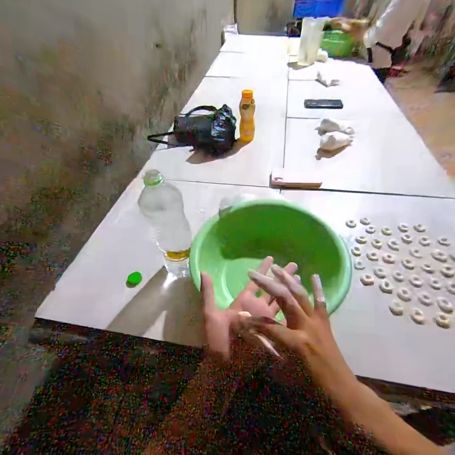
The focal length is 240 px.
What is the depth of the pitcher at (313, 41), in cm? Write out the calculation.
Endpoints: (315, 18), (307, 65)
Actual span ≈ 29.4 cm
Apparent span = √((315 − 307)² + (65 − 18)²) = 48 px
Distance from the camera = focal length × actual span ÷ apparent span = 240 × 29.4 ÷ 48 = 147.0 cm
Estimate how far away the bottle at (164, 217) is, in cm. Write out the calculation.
Endpoints: (150, 169), (181, 277)
Actual span ≈ 23.1 cm
Apparent span = √((181 − 150)² + (277 − 169)²) = 112 px
Distance from the camera = focal length × actual span ÷ apparent span = 240 × 23.1 ÷ 112 = 49.5 cm
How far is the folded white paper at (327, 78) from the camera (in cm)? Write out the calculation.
Endpoints: (317, 73), (338, 84)
Actual span ≈ 13.3 cm
Apparent span = √((338 − 317)² + (84 − 73)²) = 24 px
Distance from the camera = focal length × actual span ÷ apparent span = 240 × 13.3 ÷ 24 = 133.0 cm
